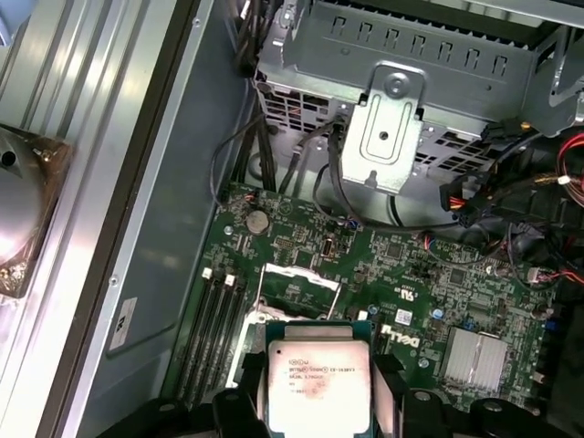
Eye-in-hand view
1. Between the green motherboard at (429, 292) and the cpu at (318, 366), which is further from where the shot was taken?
The green motherboard
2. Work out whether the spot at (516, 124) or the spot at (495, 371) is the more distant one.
The spot at (495, 371)
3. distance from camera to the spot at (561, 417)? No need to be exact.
Approximately 27 cm
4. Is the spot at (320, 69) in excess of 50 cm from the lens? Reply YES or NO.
NO
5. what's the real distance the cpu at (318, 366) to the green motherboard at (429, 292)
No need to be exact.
Approximately 20 cm
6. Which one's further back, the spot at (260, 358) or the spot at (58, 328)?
The spot at (58, 328)
